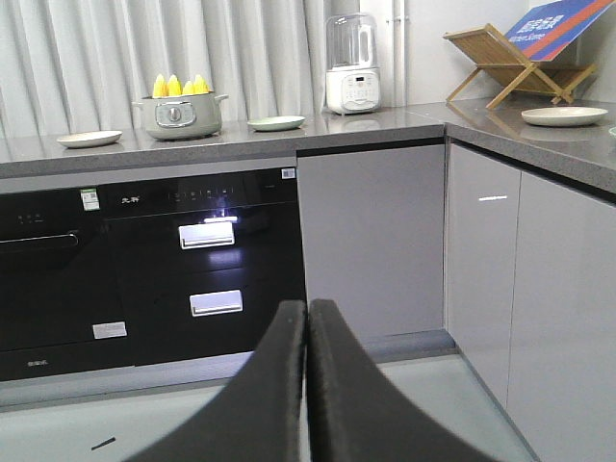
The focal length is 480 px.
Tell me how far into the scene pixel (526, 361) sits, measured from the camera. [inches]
44.1 inches
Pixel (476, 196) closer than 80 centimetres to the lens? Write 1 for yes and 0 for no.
0
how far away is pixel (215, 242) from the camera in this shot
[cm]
151.7 centimetres
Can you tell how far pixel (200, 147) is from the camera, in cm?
140.3 centimetres
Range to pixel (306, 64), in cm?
197.7 centimetres
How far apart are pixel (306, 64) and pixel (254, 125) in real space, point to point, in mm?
541 millimetres
